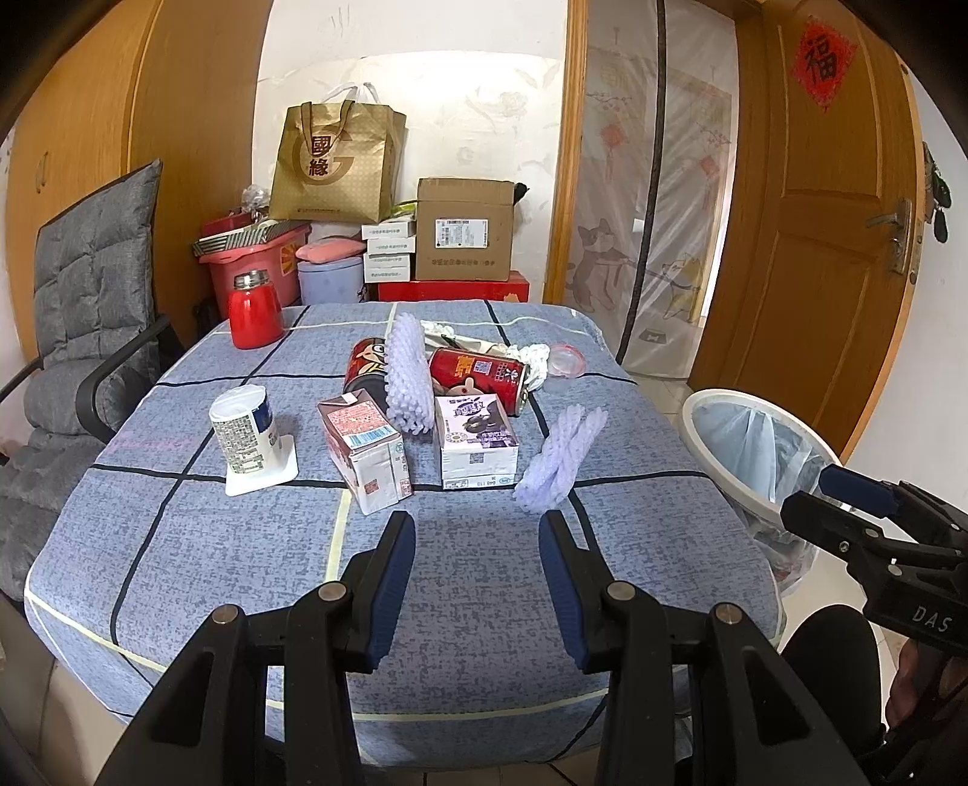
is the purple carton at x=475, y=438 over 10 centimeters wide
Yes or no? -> No
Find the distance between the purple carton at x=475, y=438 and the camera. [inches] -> 9.6 inches
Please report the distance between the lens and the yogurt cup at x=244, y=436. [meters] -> 0.220 meters
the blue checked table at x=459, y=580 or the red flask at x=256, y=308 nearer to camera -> The blue checked table
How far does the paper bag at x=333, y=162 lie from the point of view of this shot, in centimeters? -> 64.3 centimeters
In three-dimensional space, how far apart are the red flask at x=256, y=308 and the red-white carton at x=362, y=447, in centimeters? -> 36.5 centimeters
